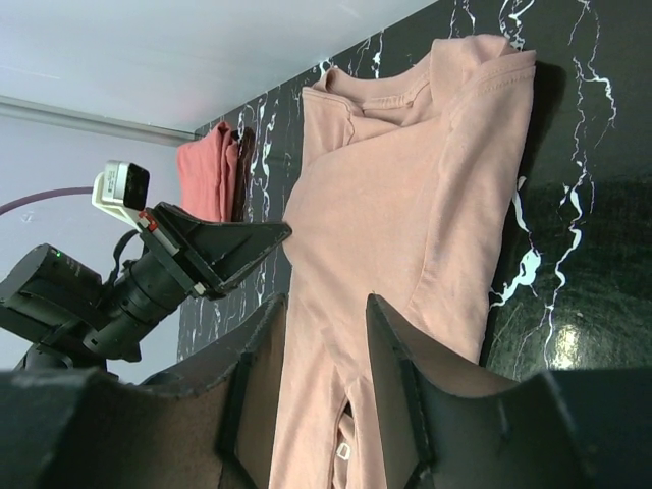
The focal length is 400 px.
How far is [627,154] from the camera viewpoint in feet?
0.61

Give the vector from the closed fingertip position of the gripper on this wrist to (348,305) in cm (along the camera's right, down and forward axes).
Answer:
(1.8, 2.8, 18.8)

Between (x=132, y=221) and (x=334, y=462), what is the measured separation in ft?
0.92

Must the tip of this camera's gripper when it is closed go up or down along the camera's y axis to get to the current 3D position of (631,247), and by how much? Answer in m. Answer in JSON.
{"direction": "up", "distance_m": 0.020}

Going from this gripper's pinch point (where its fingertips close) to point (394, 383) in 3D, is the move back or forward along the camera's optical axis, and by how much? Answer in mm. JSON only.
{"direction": "back", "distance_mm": 60}

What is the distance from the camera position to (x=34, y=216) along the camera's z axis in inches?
28.51

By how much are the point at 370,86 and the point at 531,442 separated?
0.34m

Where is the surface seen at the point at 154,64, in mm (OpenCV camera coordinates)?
(-204, -214, 459)

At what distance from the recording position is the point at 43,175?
723 millimetres

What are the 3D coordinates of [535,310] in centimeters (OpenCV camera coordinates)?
(11.3, 3.4, 21.9)

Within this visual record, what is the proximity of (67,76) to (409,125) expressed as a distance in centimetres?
48.5

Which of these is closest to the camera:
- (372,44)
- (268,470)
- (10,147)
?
(268,470)

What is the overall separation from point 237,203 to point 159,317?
26.5 cm

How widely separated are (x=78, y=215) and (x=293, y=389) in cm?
60.6

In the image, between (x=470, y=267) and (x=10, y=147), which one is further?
(x=10, y=147)

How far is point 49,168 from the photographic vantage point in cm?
72.7

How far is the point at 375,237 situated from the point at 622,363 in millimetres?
179

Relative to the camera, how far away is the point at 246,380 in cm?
7.9

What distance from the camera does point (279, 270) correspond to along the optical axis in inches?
18.71

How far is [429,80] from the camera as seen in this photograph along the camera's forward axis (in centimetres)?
28.0

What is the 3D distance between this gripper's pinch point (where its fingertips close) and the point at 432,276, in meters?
0.13

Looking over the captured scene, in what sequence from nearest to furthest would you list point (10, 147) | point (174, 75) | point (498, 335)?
point (498, 335) < point (174, 75) < point (10, 147)

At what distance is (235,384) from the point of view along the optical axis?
73mm

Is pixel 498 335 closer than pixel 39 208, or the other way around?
pixel 498 335

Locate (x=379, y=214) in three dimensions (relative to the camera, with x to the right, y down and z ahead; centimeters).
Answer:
(3.9, -2.7, 31.5)

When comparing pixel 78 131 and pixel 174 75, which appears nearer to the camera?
pixel 174 75

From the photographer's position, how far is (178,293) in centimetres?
36.2
